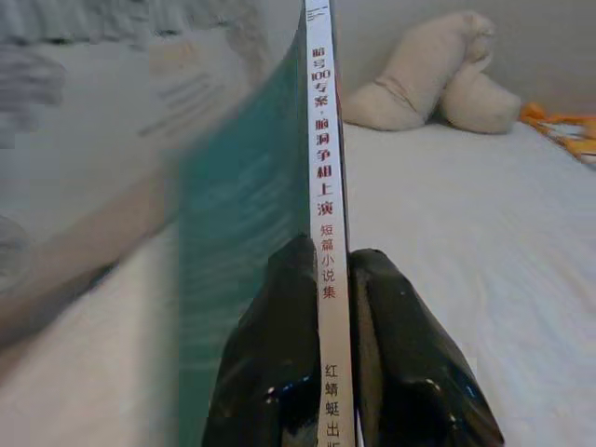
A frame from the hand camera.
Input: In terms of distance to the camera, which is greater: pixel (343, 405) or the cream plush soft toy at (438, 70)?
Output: The cream plush soft toy at (438, 70) is deeper.
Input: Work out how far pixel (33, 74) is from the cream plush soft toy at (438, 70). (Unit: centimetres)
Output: Looks like 88.8 cm.
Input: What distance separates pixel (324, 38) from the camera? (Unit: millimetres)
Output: Around 120 mm.
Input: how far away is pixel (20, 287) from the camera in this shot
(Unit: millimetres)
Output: It's roughly 358 mm from the lens.
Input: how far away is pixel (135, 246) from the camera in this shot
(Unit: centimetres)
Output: It's roughly 50.7 cm from the lens.
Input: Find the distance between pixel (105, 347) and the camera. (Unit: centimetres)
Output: 36.7 cm or so.
